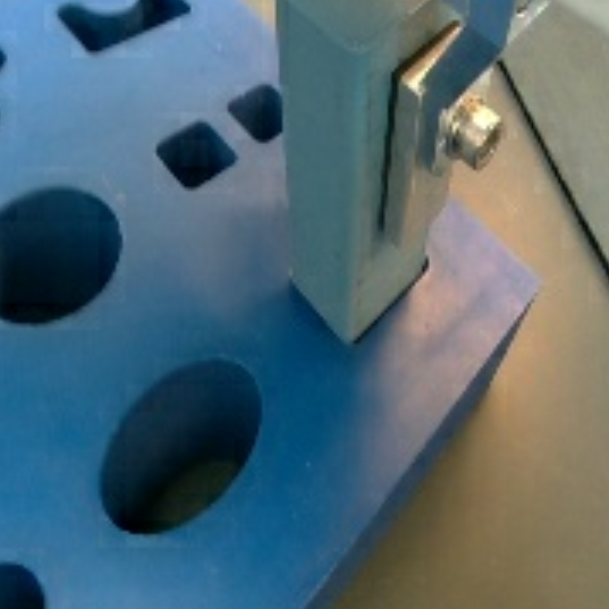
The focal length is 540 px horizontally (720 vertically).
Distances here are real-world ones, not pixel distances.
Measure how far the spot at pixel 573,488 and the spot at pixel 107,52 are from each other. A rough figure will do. 0.23 m
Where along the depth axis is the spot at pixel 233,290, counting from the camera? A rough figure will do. 0.17 m
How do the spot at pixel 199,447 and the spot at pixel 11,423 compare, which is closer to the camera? The spot at pixel 11,423
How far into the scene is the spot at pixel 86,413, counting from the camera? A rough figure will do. 0.14 m
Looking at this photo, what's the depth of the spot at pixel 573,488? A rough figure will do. 0.20 m
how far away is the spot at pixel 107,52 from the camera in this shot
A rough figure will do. 0.22 m
